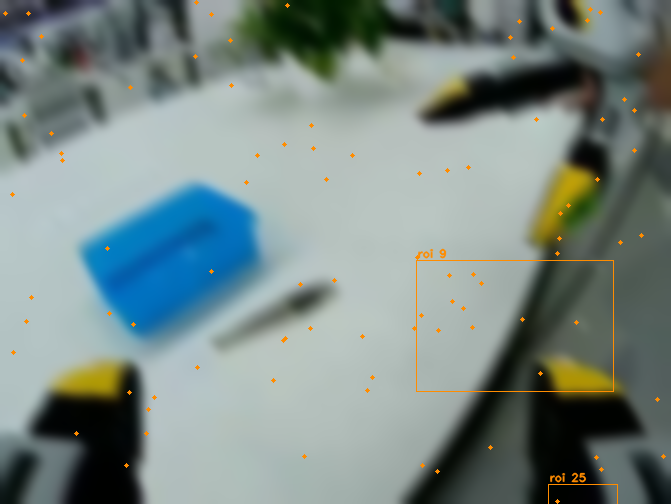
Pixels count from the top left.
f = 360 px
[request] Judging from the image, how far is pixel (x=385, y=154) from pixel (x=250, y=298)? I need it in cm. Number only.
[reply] 34
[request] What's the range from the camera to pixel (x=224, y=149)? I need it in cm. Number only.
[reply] 62
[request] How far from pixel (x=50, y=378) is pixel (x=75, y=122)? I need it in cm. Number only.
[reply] 247
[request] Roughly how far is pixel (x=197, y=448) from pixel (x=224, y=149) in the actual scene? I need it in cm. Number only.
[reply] 53
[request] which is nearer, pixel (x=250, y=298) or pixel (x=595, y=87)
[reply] pixel (x=595, y=87)
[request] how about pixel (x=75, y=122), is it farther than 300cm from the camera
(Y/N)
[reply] N
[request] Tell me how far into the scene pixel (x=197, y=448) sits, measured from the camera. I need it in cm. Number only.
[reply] 21
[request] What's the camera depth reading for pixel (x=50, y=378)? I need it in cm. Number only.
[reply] 24
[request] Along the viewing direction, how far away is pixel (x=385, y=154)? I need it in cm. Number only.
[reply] 55
